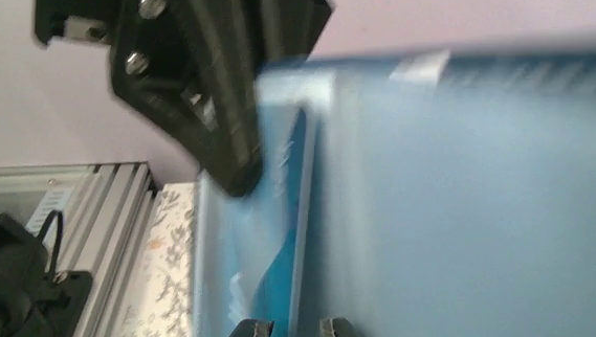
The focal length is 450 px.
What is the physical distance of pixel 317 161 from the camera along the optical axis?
90 millimetres

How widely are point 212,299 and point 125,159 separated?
58.6 centimetres

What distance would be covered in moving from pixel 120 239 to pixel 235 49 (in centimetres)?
49.9

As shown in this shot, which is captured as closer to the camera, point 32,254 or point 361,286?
point 361,286

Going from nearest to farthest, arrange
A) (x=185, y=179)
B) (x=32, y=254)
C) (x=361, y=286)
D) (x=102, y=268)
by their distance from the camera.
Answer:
(x=361, y=286) → (x=32, y=254) → (x=102, y=268) → (x=185, y=179)

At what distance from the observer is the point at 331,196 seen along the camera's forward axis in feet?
0.293

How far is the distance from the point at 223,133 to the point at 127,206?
0.535 m

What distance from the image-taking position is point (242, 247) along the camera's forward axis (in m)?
0.113

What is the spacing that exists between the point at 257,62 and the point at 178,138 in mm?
32

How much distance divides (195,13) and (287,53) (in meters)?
0.026

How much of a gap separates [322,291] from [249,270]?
0.073ft

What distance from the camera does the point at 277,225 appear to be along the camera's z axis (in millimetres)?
98

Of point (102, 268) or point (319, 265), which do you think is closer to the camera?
point (319, 265)

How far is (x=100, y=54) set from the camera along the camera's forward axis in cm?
56.7

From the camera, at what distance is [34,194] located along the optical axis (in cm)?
62.2

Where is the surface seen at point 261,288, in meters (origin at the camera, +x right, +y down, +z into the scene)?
(-0.008, 0.028, 0.103)

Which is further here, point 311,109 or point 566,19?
point 566,19

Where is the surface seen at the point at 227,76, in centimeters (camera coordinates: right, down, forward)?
(-1.7, -2.2, 10.7)

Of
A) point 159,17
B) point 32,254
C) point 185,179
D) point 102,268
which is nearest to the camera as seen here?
point 159,17

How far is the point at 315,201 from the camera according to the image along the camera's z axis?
0.092 m

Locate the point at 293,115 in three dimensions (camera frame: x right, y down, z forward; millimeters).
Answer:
(-1, -11, 93)

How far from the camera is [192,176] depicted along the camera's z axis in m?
0.672

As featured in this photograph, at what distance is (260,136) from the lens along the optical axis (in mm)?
105
